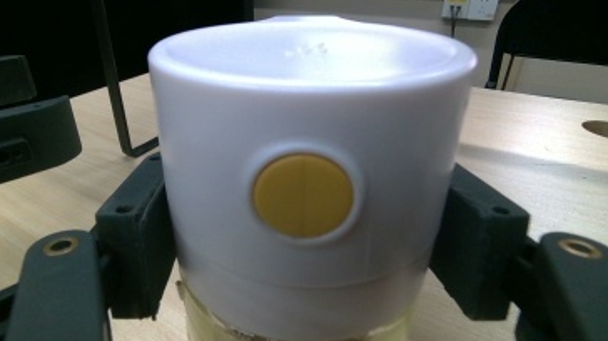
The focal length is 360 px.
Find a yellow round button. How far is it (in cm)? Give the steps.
Location: (301, 184)
Edges: (254, 195), (351, 195)
Span in the image = 351 - 254 = 97 px
Physical span: about 1.5 cm
Depth = focal length * physical span / span in the image = 360 * 1.5 / 97 = 5.6 cm
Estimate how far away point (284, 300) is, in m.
0.066
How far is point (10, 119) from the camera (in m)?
0.117
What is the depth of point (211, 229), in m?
0.065
